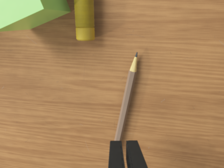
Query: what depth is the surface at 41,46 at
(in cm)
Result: 17.4 centimeters.
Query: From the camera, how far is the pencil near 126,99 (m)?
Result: 0.169 meters.
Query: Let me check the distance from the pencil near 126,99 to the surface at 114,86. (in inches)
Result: 0.7 inches.
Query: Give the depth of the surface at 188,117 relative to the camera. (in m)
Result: 0.171 meters.
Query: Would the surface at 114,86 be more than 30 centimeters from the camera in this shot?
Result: No.
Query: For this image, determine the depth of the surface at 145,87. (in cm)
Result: 16.9 centimeters.
